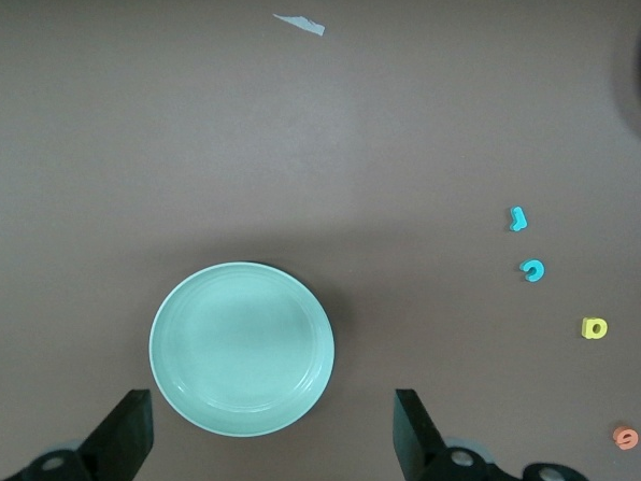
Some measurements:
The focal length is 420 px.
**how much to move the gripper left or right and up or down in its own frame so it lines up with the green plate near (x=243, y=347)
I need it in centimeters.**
left by 5.4 / down by 8.4

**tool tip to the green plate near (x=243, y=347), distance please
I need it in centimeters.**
31.6

